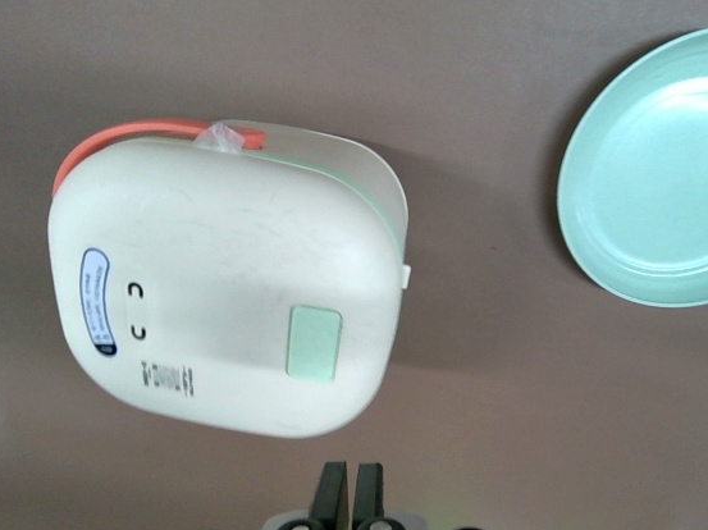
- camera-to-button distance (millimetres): 255
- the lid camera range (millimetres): 243
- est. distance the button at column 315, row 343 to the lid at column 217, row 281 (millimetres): 58
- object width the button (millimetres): 26
